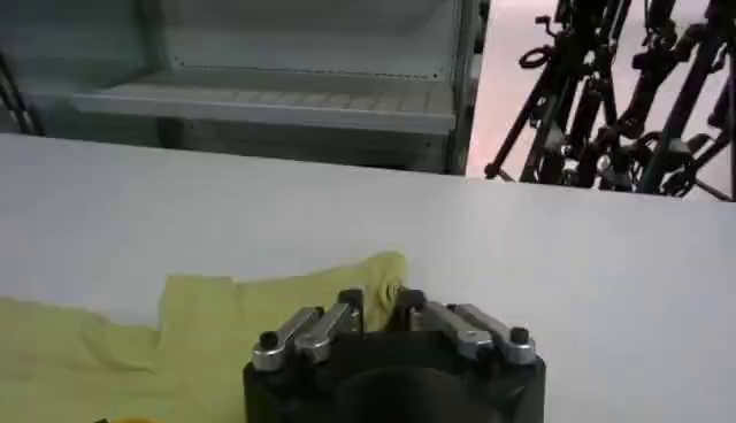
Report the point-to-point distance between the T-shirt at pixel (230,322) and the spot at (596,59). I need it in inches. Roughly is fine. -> Around 31 inches, point to point.
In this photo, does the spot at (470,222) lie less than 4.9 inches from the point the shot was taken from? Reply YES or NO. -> NO
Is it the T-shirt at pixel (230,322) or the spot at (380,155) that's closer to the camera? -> Going with the T-shirt at pixel (230,322).
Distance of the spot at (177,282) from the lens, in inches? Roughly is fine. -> Somewhere near 9 inches.
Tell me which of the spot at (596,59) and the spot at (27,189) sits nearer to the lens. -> The spot at (27,189) is closer.
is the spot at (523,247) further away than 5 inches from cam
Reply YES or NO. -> YES
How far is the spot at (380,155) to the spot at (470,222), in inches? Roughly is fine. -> My estimate is 35 inches.
